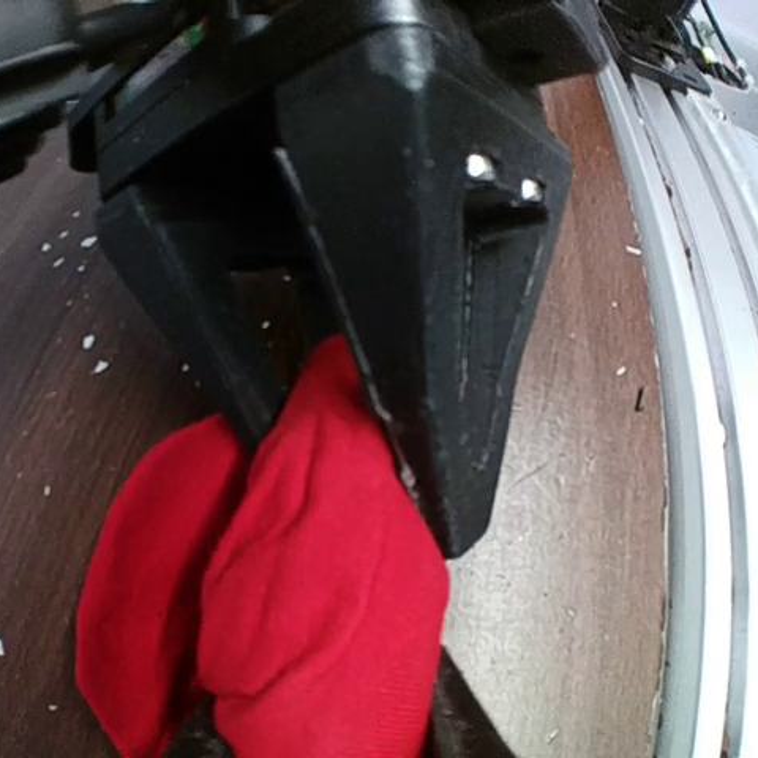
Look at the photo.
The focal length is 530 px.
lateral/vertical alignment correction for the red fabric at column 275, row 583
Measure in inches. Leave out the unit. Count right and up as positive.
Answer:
(-0.3, 1.3)
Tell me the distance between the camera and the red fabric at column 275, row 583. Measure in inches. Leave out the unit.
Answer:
2.7
